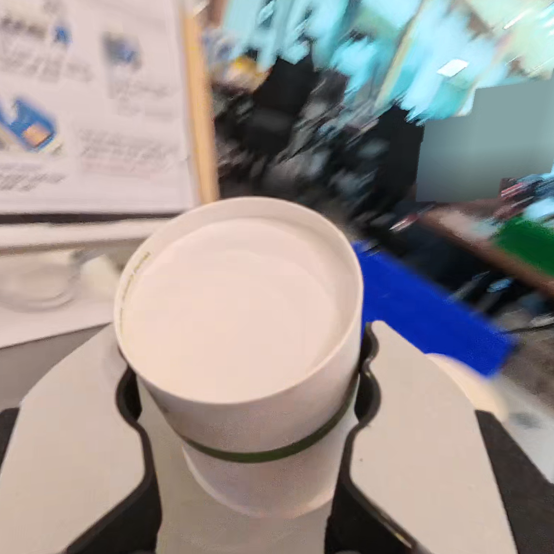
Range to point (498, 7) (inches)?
About 194.5 in from the camera.
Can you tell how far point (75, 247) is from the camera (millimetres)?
Point (75, 247) sits about 346 mm away.
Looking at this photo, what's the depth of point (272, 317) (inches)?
Point (272, 317) sits about 3.9 in away.
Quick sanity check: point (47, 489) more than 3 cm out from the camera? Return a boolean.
True
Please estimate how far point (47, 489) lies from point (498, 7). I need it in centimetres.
They're about 604.8 cm apart.
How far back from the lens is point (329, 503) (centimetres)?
The camera is 33.5 cm from point (329, 503).
